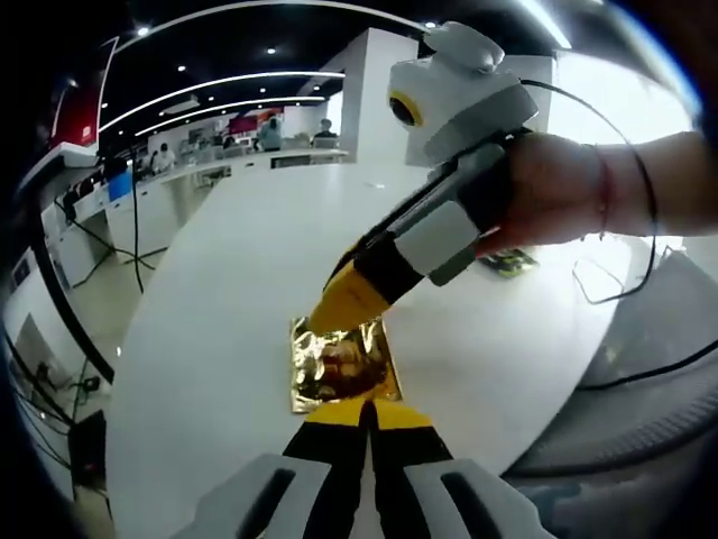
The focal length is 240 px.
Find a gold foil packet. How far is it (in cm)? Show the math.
Pixel: (338, 365)
Opposite edges: (291, 366), (389, 353)
Size in pixels = √((389 − 291)² + (366 − 353)²) = 99 px
Physical size ≈ 6.4 cm
Distance = focal length × physical size ÷ size in pixels = 240 × 6.4 ÷ 99 = 15.5 cm
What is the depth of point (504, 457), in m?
0.093
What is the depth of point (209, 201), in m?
0.481
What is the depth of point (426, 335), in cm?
17.1
